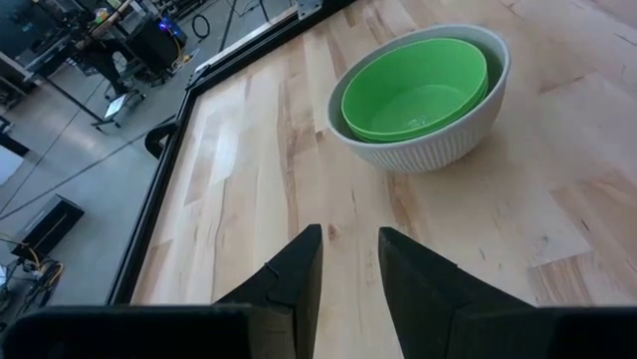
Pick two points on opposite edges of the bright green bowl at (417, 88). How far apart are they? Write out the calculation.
Real span ~ 12.1 cm
Edges: (348, 123), (484, 55)
Span in pixels = sqrt((484 - 348)**2 + (123 - 55)**2) = 152 px
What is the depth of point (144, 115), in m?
3.164
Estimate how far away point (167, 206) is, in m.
0.490
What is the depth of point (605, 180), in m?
0.224
